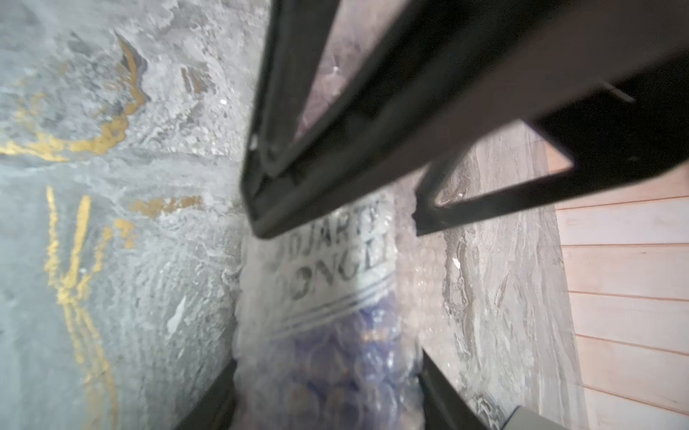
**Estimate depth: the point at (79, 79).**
~3.2 in

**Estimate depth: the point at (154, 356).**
~3.3 in

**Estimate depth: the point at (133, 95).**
~3.6 in

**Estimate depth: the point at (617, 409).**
~15.0 in

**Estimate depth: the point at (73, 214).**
~3.0 in

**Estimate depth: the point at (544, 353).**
~11.8 in

